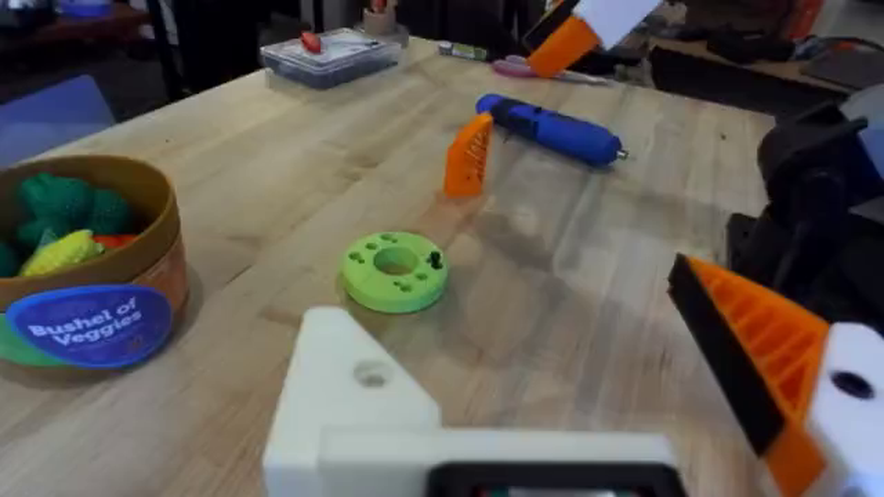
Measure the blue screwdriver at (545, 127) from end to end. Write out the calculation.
Physical span: about 21.1 cm
Opposite edges: (477, 105), (628, 155)
Apparent span = sqrt((628 - 477)^2 + (155 - 105)^2) = 159 px
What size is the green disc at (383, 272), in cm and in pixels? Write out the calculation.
Physical span: about 8.5 cm
Opposite edges: (341, 272), (446, 272)
Apparent span = 446 - 341 = 105 px
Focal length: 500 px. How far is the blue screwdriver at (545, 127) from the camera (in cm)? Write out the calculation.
Distance = focal length * physical span / apparent span = 500 * 21.1 / 159 = 66.4 cm
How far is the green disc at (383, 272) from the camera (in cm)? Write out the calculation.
Distance = focal length * physical span / apparent span = 500 * 8.5 / 105 = 40.5 cm
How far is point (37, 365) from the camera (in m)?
0.30
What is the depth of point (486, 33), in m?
1.96
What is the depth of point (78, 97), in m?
1.43
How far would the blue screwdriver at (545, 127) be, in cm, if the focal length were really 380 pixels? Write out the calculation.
Distance = focal length * physical span / apparent span = 380 * 21.1 / 159 = 50.4 cm
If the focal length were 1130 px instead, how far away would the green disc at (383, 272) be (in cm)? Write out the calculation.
Distance = focal length * physical span / apparent span = 1130 * 8.5 / 105 = 91.5 cm
